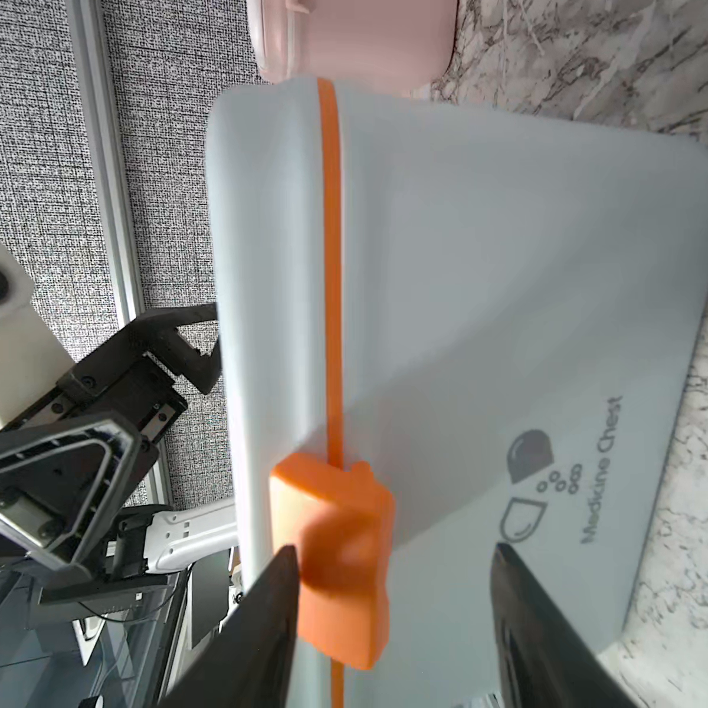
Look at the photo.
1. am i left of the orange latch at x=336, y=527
no
